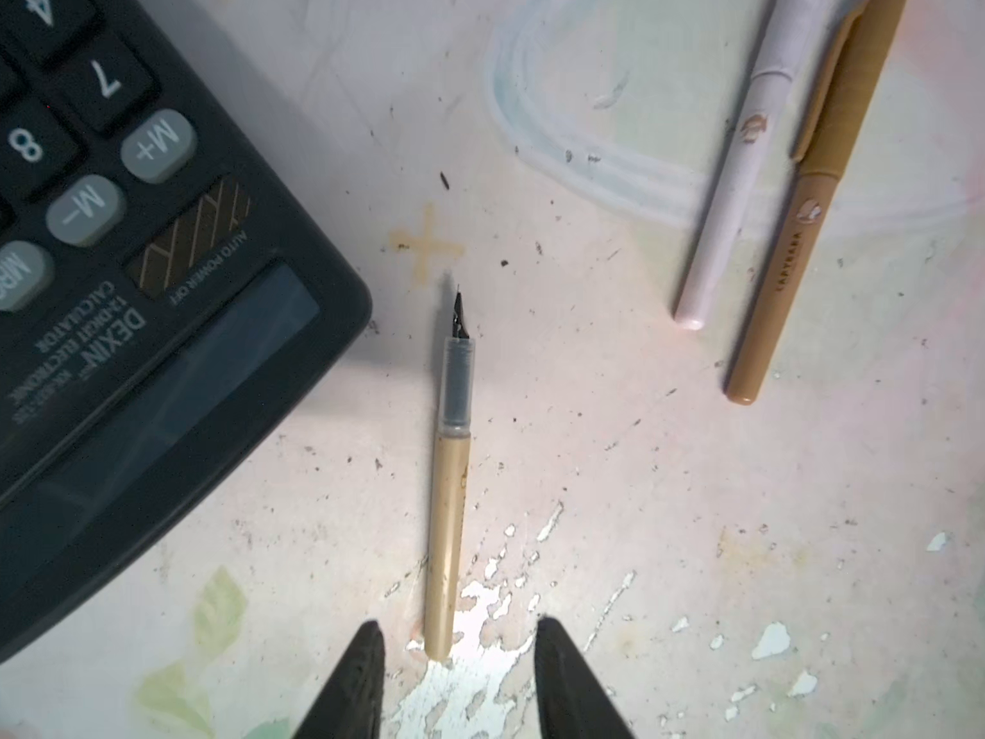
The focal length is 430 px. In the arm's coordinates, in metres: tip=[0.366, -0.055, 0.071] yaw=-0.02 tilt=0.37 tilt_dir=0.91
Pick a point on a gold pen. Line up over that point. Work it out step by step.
Gold pen: at (847, 83)
Spot straight below the gripper: (412, 511)
Offset right in the picture ≈ 0.152 m
Offset up in the picture ≈ 0.139 m
Picture right, in the arm's axes = (cos(yaw), sin(yaw)) = (cos(-0.02), sin(-0.02)) = (1.000, -0.020)
Picture up, in the arm's axes = (-sin(yaw), cos(yaw)) = (0.020, 1.000)
Move = offset right * picture right + offset up * picture up = 0.152 * (1.000, -0.020) + 0.139 * (0.020, 1.000) = (0.155, 0.136) m
Goal = tip + move = (0.366, -0.055) + (0.155, 0.136) = (0.521, 0.081) m
Distance to move = sqrt(0.155^2 + 0.136^2) = 0.206 m
Lined up before moving (within 0.02 m)? 0.206 >= 0.02, so no
